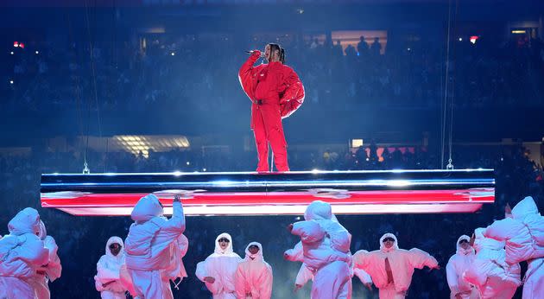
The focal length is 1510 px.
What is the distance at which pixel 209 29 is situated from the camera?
117 ft

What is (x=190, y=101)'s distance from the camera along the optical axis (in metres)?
30.4

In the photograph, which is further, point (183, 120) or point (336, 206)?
point (183, 120)

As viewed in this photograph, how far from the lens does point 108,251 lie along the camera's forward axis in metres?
18.7

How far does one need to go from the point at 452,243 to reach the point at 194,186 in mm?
10545

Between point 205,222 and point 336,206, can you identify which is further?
point 205,222

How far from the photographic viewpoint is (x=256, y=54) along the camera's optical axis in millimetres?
16234

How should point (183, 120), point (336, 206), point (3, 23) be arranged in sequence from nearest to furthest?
point (336, 206) < point (183, 120) < point (3, 23)

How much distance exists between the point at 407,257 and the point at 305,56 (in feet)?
42.1

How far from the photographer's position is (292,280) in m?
24.7

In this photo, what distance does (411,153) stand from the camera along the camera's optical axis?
96.0 ft

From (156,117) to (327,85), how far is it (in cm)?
350

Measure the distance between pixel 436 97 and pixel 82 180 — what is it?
15749 mm

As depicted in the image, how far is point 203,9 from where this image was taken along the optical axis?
3556cm

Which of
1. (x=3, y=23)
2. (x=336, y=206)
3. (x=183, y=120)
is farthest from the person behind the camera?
(x=3, y=23)

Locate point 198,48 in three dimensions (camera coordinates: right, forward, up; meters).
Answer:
(-1.57, 32.09, 2.14)

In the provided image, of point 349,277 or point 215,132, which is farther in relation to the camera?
point 215,132

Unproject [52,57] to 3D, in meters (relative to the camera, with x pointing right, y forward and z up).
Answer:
(-4.60, 31.50, 1.92)

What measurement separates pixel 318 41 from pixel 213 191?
20.7m

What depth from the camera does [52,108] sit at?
98.8 feet

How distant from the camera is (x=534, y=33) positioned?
36.5m

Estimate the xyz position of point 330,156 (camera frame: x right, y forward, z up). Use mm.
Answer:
(1133, 29266, -143)

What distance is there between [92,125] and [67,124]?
988 millimetres
